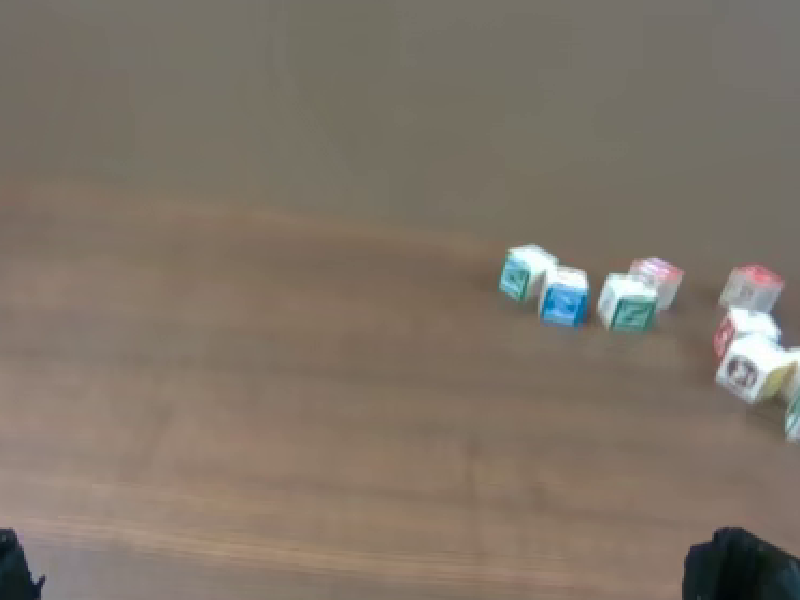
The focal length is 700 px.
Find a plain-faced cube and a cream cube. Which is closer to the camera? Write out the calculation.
Plain-faced cube: at (629, 304), depth ≈ 51.5 cm
Cream cube: at (758, 364), depth ≈ 45.6 cm
Compare the depths: 45.6 < 51.5
Answer: cream cube
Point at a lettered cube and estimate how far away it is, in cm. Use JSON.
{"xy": [751, 289], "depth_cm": 56.4}
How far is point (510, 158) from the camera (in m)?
0.597
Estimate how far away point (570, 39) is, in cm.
54.5
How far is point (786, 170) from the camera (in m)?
0.599
